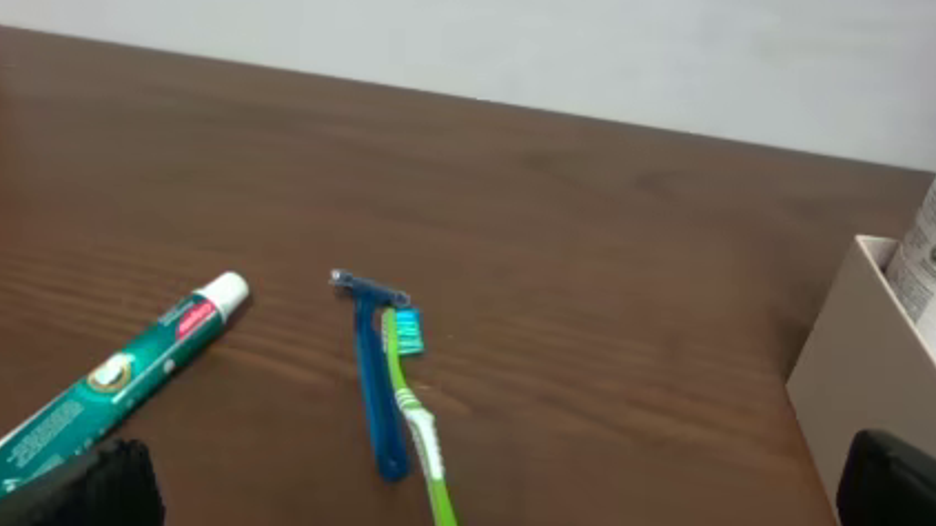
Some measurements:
In this image, how far are the gripper's fingertips from the teal toothpaste tube? In centimetres, please. Roughly is fine. Write numbers in words.
Twenty-five centimetres

Am I, at my fingertips, closer than 40 centimetres to the white cap?
Yes

I need the approach-axis distance from the fingertips to the green toothbrush. In centimetres, please. Roughly is fine. Write numbers in words.
Twenty-three centimetres

Need the left-right offset of the green toothbrush wrt the fingertips. In centimetres, please. Roughly is fine. Write numbers in words.
Four centimetres left

